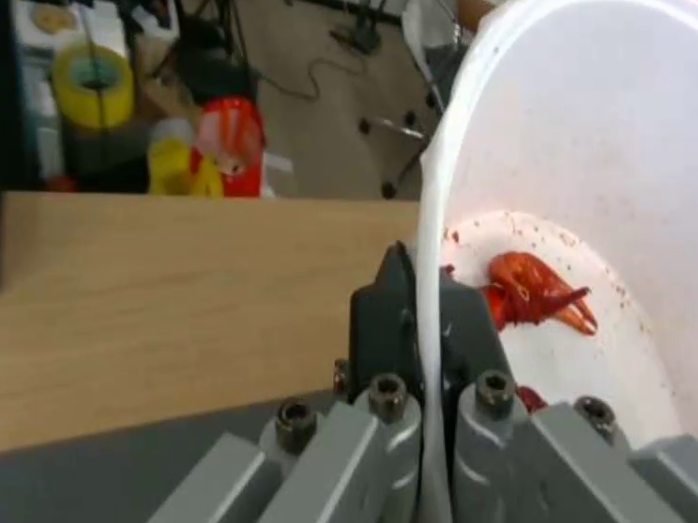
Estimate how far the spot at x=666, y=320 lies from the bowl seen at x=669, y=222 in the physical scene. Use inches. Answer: Approx. 1.4 inches
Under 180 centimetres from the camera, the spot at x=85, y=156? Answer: Yes
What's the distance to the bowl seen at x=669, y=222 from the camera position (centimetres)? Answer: Approx. 20.8 centimetres
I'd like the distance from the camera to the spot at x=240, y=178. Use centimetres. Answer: Approx. 142.0 centimetres
